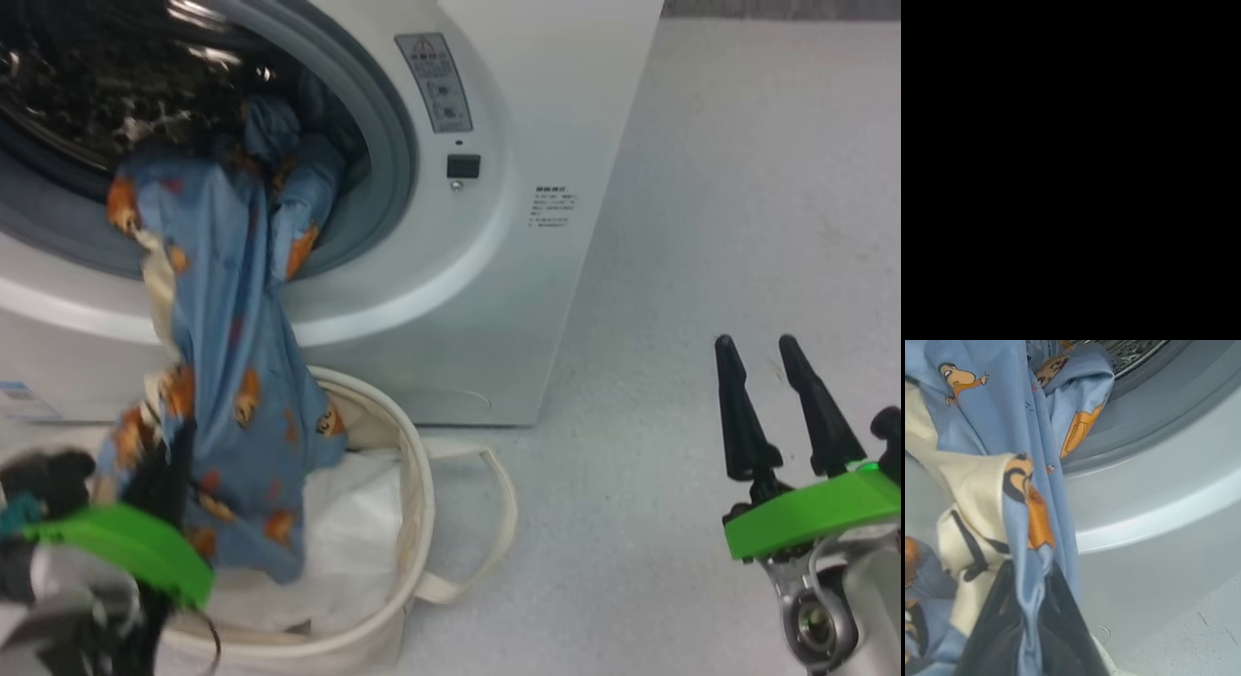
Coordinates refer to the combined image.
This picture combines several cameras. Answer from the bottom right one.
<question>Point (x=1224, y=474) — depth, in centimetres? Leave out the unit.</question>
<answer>29.1</answer>
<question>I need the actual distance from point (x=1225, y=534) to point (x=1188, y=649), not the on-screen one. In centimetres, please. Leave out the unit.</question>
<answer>42.5</answer>
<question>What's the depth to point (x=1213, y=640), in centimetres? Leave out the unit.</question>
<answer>70.9</answer>
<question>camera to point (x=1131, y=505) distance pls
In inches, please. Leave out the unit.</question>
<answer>12.2</answer>
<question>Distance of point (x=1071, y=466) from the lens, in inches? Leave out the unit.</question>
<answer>11.1</answer>
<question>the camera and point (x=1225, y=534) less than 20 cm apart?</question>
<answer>No</answer>
